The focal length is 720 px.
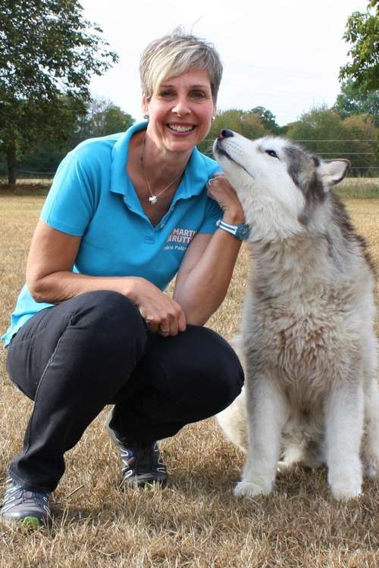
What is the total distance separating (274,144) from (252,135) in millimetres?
15789

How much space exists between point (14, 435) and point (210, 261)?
1.21m

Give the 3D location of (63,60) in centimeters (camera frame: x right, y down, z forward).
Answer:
(-489, -867, 2800)

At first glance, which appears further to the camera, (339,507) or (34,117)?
(34,117)

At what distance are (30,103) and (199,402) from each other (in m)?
27.4

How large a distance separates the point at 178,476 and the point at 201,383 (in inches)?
21.9

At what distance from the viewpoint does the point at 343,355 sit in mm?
2758

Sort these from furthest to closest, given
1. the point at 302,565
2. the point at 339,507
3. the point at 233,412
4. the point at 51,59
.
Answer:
the point at 51,59, the point at 233,412, the point at 339,507, the point at 302,565

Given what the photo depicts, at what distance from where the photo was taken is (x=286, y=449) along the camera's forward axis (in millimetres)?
3090

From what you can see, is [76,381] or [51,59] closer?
[76,381]

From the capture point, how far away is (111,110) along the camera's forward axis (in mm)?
50906

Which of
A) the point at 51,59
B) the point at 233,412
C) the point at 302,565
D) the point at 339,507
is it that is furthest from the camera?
the point at 51,59

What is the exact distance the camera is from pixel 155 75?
8.56 ft

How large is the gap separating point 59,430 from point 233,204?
109cm

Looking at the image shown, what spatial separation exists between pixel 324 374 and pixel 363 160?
29.1m

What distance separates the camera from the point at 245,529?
2.30 m

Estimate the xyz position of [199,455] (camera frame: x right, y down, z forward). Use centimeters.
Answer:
(4, 73, 309)

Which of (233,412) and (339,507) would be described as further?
(233,412)

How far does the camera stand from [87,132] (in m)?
45.1

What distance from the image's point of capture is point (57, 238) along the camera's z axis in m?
2.53

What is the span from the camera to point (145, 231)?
8.88 ft

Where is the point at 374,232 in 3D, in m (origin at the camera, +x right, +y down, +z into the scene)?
(2.90, -0.81, 11.33)

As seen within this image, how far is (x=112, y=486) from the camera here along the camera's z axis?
8.92 ft
